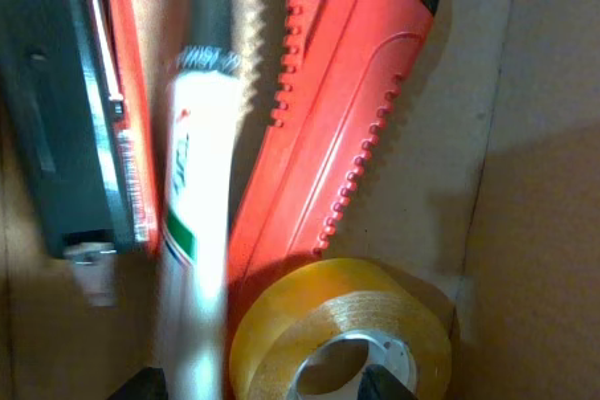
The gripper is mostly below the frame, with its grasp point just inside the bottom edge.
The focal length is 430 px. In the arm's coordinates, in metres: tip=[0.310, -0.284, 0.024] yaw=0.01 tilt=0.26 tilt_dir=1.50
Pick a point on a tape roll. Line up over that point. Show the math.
Tape roll: at (337, 317)
Spot straight below the gripper: (251, 378)
Error right in the image ≈ 0.020 m
Error up in the image ≈ 0.014 m
Image right, in the arm's axes = (cos(yaw), sin(yaw)) = (cos(0.01), sin(0.01)) = (1.000, 0.010)
Image up, in the arm's axes = (-sin(yaw), cos(yaw)) = (-0.010, 1.000)
Move = error right × image right + error up × image up = 0.020 × (1.000, 0.010) + 0.014 × (-0.010, 1.000) = (0.020, 0.014) m
New position = tip + move = (0.310, -0.284) + (0.020, 0.014) = (0.330, -0.270) m
Distance to move = √(0.020² + 0.014²) = 0.024 m
Lined up before moving (within 0.02 m)? 0.024 ≥ 0.02, so no
